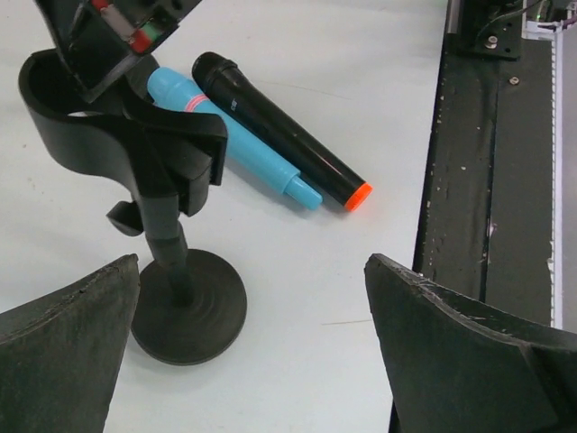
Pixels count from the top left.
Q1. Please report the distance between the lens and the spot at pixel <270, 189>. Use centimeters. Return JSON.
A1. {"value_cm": 41.5}

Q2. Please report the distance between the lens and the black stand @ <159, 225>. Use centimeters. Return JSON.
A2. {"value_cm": 17.3}

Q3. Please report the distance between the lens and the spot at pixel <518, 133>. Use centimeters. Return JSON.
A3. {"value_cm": 43.8}

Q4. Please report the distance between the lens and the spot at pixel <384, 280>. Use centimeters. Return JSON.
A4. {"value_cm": 13.1}

